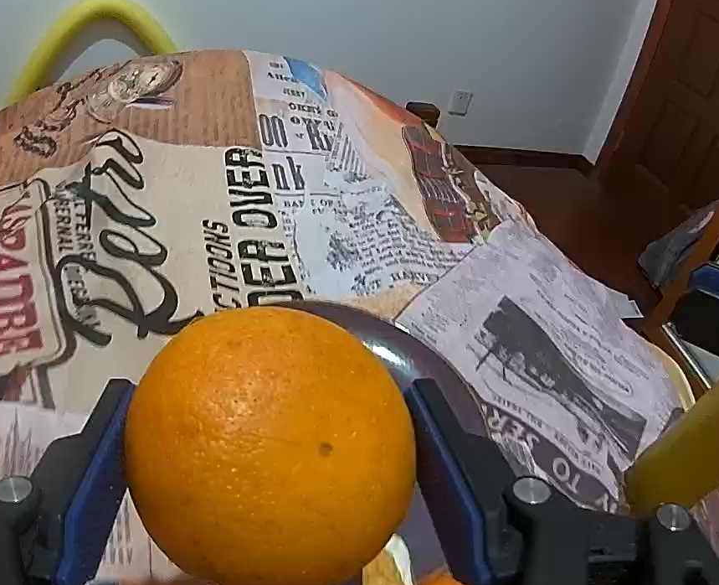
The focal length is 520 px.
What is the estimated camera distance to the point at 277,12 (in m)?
1.331

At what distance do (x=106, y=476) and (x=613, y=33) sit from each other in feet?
8.061

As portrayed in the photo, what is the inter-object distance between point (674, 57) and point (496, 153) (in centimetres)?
94.2

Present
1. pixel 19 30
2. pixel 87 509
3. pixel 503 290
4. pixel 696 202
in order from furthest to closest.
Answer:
pixel 696 202 → pixel 19 30 → pixel 503 290 → pixel 87 509

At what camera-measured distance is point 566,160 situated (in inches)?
90.50

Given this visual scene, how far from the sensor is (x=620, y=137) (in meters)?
2.082

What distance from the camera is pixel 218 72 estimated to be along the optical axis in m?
0.584

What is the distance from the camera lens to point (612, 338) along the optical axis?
461 mm

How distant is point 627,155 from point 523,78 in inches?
25.18

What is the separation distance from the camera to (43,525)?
0.064 m

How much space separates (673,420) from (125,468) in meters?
0.456

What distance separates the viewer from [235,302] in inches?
14.18

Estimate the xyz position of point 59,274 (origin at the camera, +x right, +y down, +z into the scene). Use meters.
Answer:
(-0.211, -0.010, 0.319)

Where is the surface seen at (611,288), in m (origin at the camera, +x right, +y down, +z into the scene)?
(0.881, 0.000, 1.639)

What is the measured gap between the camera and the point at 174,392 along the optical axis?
8.7cm

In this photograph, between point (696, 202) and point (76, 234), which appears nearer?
point (76, 234)

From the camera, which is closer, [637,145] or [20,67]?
[20,67]

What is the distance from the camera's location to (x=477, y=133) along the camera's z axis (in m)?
1.991

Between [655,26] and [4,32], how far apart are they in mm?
2433

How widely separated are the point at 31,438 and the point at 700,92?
230.5cm

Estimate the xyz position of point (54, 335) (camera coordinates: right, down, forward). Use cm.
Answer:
(-18.5, 2.9, 27.6)

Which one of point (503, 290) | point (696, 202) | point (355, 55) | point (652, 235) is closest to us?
point (503, 290)

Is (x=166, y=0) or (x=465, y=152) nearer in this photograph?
(x=166, y=0)
